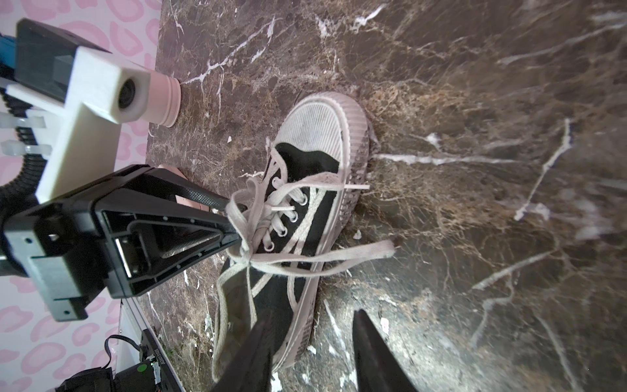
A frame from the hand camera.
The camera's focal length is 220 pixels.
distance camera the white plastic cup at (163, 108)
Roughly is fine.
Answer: 41 cm
